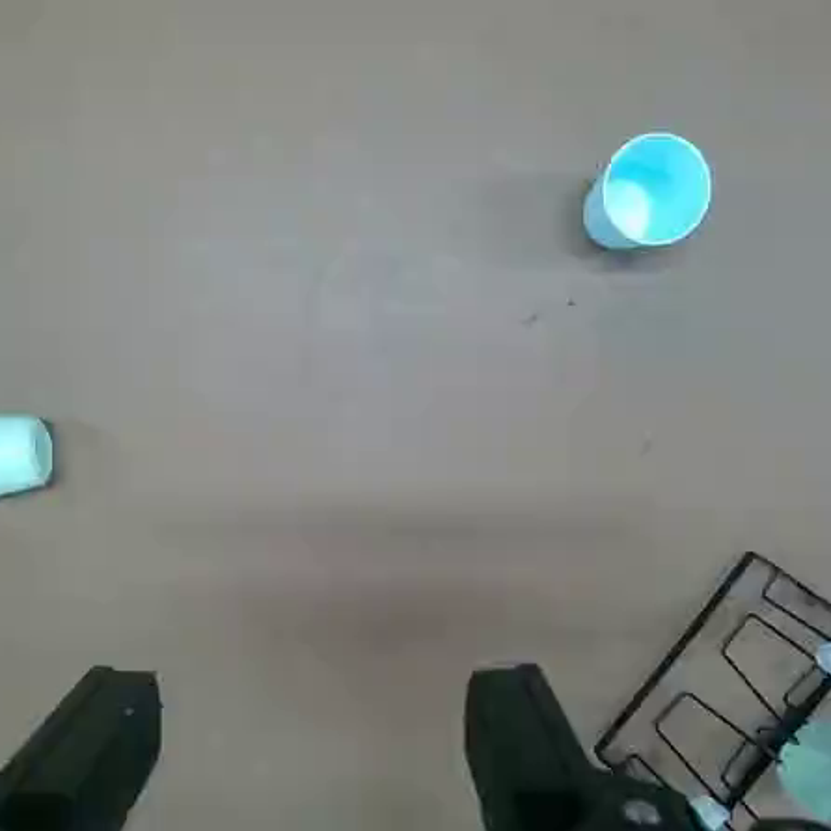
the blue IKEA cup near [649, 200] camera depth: 56 centimetres
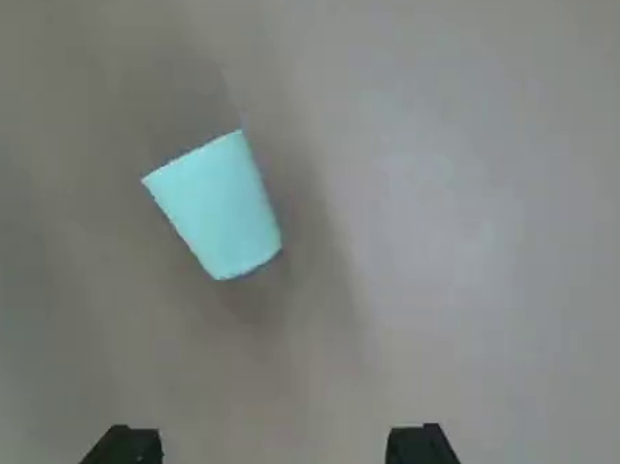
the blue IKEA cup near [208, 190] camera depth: 33 centimetres
